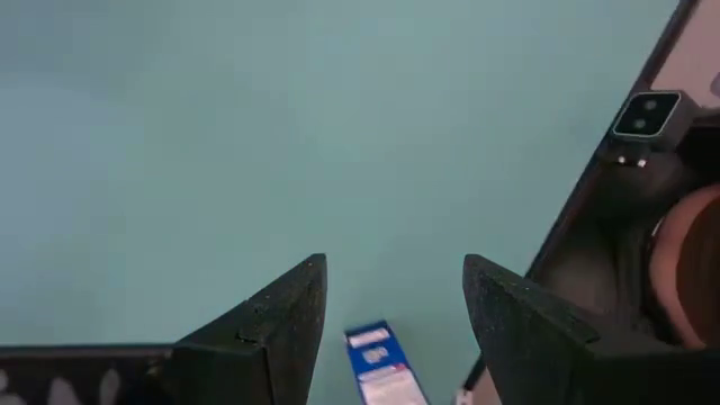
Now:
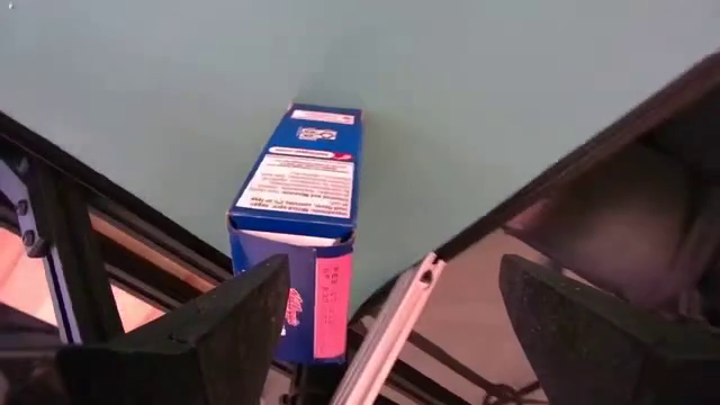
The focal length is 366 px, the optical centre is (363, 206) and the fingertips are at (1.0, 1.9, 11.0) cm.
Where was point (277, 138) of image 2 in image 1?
[357, 368]
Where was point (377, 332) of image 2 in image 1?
out of view
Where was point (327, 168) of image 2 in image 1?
[399, 379]
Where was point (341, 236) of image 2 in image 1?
out of view
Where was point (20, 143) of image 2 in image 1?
out of view
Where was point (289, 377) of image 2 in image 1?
out of view
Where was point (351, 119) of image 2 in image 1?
[385, 331]
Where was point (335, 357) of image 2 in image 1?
out of view
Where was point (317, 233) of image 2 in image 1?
out of view
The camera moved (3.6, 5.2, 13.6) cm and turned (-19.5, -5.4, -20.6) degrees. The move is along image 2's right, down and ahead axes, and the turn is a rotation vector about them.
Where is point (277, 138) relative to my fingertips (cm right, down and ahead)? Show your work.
Same point in image 1: (357, 368)
Lens distortion: small
Without the rotation = (357, 368) rotated by (19.5, 5.4, 20.6) degrees = (359, 231)
Disparity in y = 231 - 138 = 93 px
Pixels from centre = 231 - 206 = 25 px
Depth = (focal length × move down - pixels from centre × move ahead) / disparity = (366 × 5.2 - 25 × 13.6) / 93 = (1903.2 - 340) / 93 = 1563.2 / 93 = 16.8 cm
Right of the camera = (x - centre x) × depth / focal length = (277 - 363) × 16.8 / 366 = -3.9 cm
Down from the camera = (y - centre y) × depth / focal length = (138 - 206) × 16.8 / 366 = -3.1 cm
From the fingertips = (right, down, depth) - fingertips = (-3.9, -3.1, 16.8) - (1.0, 1.9, 11.0) = (-4.9, -5.0, 5.8) cm
Between the fingers? no
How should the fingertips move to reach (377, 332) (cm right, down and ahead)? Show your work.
Same point in image 1: out of view, so can't triangulate
Depth ≈ 27.4 cm
Right of the camera = (x - centre x) × depth / focal length = (377 - 363) × 27.4 / 366 = 1.0 cm
Down from the camera = (y - centre y) × depth / focal length = (332 - 206) × 27.4 / 366 = 9.4 cm
From the fingertips = (right, down, depth) - fingertips = (1.0, 9.4, 27.4) - (1.0, 1.9, 11.0) = (0.0, 7.5, 16.4) cm
Between the fingers? no
